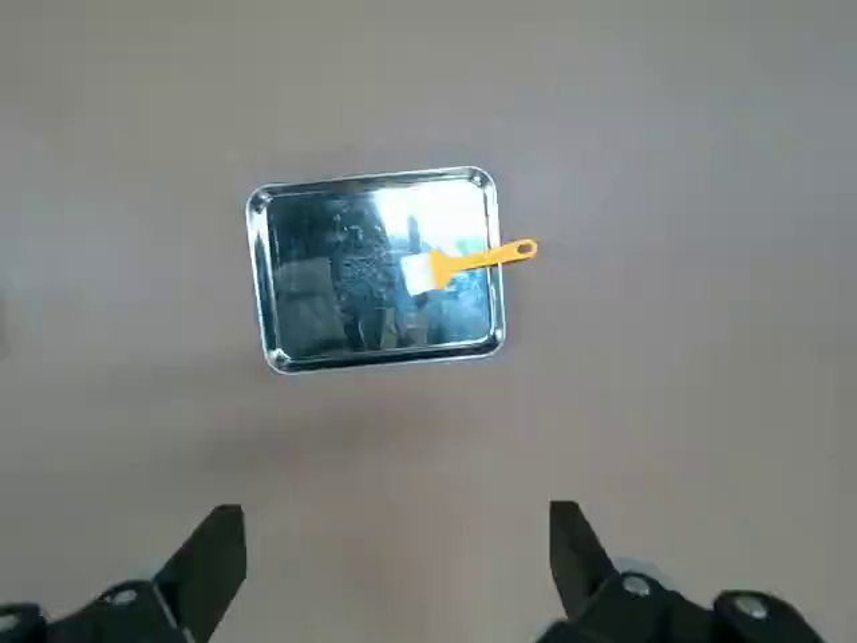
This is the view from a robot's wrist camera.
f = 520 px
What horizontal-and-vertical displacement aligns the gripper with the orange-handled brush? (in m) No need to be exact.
right: 0.04 m, up: 0.07 m
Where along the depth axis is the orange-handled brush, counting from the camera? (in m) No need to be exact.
0.57 m
